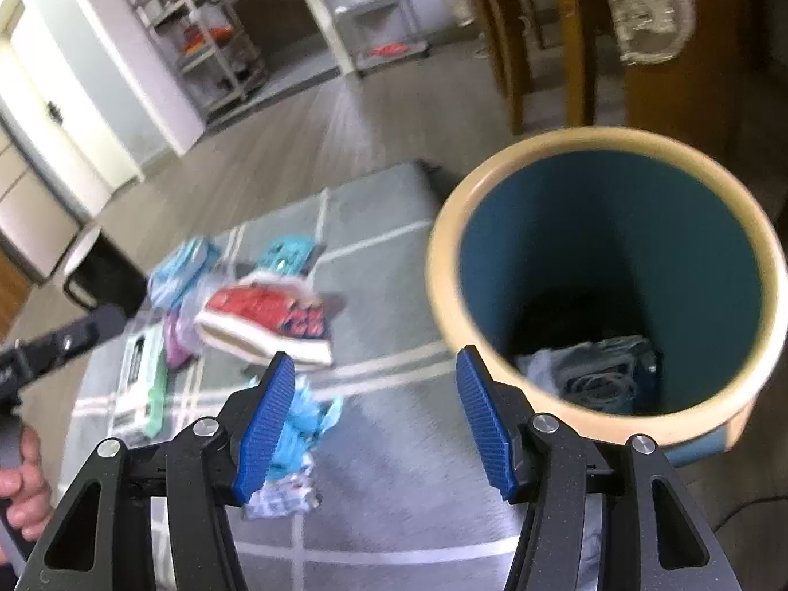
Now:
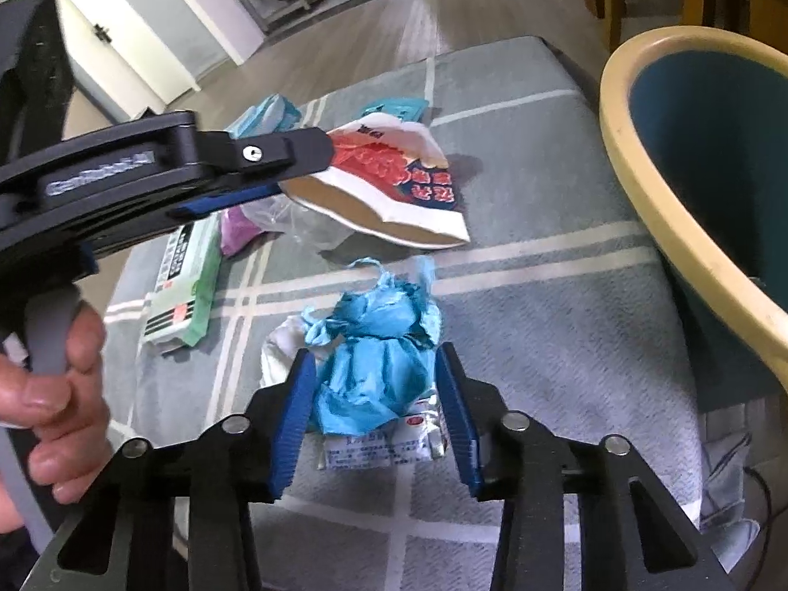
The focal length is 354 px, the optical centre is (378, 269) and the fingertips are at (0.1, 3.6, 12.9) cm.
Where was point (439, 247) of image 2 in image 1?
[311, 369]
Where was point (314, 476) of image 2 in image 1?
[240, 523]
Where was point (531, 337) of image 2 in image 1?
[373, 429]
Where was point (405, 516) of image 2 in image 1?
[301, 547]
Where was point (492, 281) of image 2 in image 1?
[348, 390]
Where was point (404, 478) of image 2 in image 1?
[297, 523]
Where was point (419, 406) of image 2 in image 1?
[299, 476]
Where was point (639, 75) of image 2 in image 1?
[477, 207]
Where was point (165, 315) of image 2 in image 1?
[129, 413]
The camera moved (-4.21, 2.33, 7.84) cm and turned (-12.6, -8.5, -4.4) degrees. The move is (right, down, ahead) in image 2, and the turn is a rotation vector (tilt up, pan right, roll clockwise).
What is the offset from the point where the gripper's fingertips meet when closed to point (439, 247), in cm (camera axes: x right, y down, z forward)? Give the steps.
In image 1: (311, 369)
Lens distortion: small
With the camera's turn undone = (311, 369) rotated by (12.6, 8.5, 4.4) degrees = (362, 284)
Parallax in x = 362 - 439 = -77 px
Pixels from centre = 362 - 378 = -16 px
Depth = (focal length * move right - pixels from centre * move ahead) / parallax = (354 * (-4.21) - (-16) * 7.84) / (-77) = (-1490.34 - (-125.44)) / (-77) = -1364.9 / (-77) = 17.7 cm
Right of the camera = (x - centre x) * depth / focal length = (439 - 378) * 17.7 / 354 = 3.1 cm
Down from the camera = (y - centre y) * depth / focal length = (247 - 269) * 17.7 / 354 = -1.1 cm
Offset = (right, down, depth) - fingertips = (3.1, -1.1, 17.7) - (0.1, 3.6, 12.9) = (3.0, -4.7, 4.8) cm
Would the fingertips close on that exact spot? no
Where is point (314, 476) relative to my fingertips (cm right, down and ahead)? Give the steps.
In image 1: (240, 523)
Lens distortion: too large to triangulate
Depth ≈ 14.4 cm
Right of the camera ≈ -3.0 cm
Down from the camera ≈ 9.7 cm
Offset = (right, down, depth) - fingertips = (-3.0, 9.7, 14.4) - (0.1, 3.6, 12.9) = (-3.1, 6.1, 1.5) cm
Would the fingertips close on that exact spot? no
